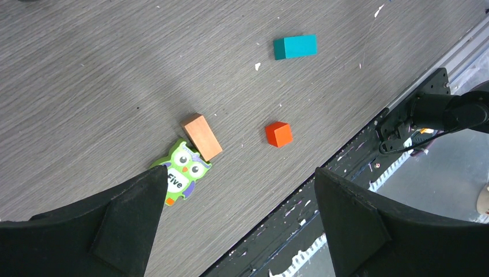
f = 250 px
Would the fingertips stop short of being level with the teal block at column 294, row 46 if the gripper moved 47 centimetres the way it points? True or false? false
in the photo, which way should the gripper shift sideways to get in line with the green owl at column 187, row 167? left
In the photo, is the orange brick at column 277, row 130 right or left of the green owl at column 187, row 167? right
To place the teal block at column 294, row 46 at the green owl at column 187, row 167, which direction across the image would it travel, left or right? left
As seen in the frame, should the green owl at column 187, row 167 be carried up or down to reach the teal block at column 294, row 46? up
